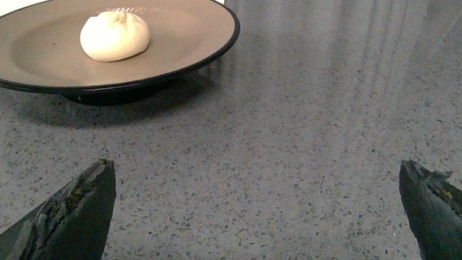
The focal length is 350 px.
[request] Holding the cream-white bun still, which way must the gripper be shifted, left or right as the camera sees it, to end up at the cream-white bun?
[reply] Left.
[request] Which way does the tan plate near <27, 51> travel if it's shoved inward, toward the photo's middle, right or left?
[reply] Right.
[request] Suppose someone nudged the cream-white bun closer to the gripper. In the camera's view, would it shift right or left?
[reply] Right.
[request] Sweeping sideways from the photo's centre, which direction gets you to the tan plate near <27, 51> before you hit the edge, left or right?
[reply] Left.
